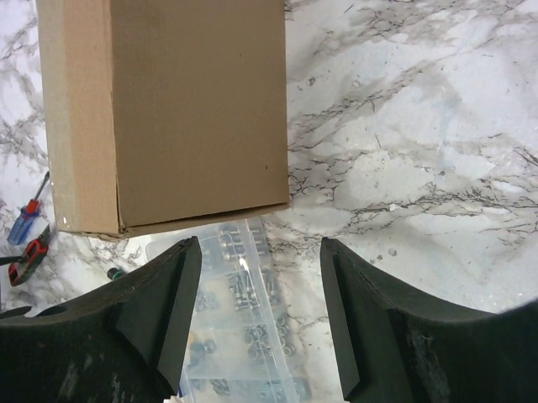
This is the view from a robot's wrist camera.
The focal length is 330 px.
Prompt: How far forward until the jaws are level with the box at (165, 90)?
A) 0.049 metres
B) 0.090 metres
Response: B

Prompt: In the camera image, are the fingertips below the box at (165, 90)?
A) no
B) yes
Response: B

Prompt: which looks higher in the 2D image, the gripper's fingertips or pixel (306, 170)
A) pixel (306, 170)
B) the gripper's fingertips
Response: A

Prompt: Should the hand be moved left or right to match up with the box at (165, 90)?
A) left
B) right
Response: A

